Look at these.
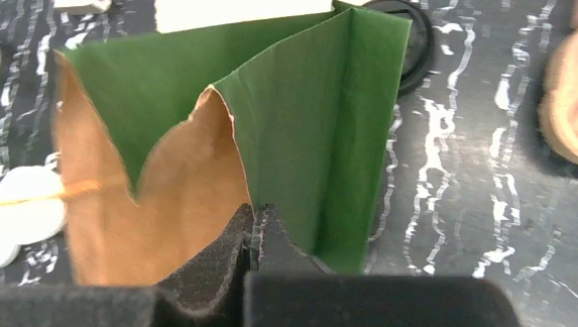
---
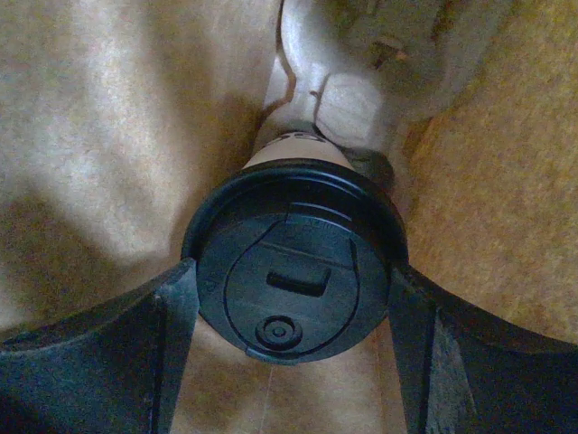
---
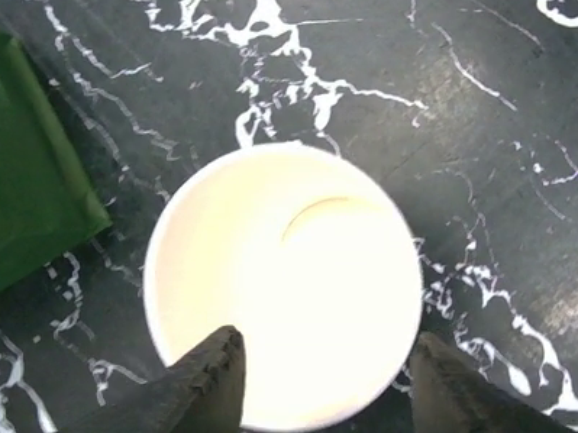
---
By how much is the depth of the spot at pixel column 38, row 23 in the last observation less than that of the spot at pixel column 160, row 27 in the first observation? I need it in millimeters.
164 mm

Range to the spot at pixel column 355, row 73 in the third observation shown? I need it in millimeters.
295 mm

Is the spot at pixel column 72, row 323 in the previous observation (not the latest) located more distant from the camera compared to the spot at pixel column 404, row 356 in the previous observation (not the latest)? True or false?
False

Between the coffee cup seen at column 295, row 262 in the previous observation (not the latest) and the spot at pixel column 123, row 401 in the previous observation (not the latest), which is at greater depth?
The coffee cup seen at column 295, row 262 in the previous observation (not the latest)

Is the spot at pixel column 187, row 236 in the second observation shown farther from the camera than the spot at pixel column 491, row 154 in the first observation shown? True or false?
False

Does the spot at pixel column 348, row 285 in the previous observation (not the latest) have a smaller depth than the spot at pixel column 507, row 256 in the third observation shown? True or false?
True

